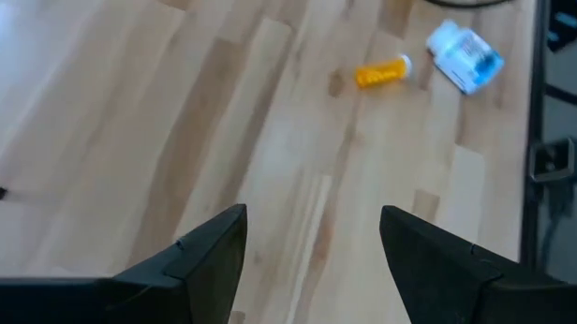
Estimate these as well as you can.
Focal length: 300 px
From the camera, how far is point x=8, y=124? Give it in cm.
29.7 centimetres
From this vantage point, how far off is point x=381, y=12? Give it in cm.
39.9 centimetres
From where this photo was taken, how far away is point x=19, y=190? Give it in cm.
28.2 centimetres
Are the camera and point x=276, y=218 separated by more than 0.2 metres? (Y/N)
Y
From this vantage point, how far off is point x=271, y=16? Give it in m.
0.373 metres
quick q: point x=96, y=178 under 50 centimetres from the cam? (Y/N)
Y
